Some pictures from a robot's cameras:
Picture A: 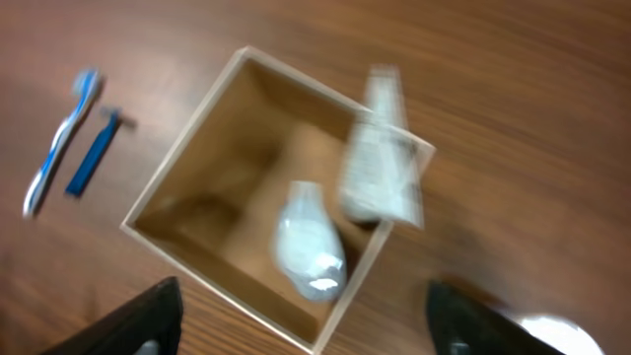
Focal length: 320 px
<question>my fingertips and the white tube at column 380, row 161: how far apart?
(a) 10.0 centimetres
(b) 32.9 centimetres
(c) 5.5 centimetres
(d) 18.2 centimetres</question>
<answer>a</answer>
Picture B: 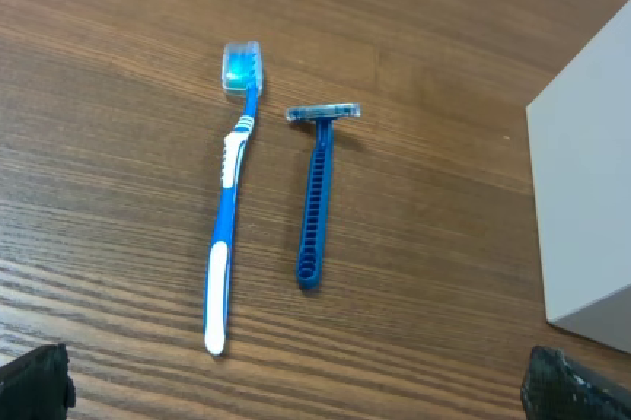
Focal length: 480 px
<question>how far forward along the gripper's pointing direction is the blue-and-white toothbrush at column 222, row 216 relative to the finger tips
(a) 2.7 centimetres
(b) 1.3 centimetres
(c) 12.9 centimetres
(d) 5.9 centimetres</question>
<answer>c</answer>
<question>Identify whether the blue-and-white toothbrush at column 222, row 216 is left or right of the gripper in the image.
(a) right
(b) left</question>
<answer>b</answer>
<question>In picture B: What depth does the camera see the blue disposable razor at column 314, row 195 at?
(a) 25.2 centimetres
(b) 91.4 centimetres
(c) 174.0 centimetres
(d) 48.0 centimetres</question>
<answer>a</answer>
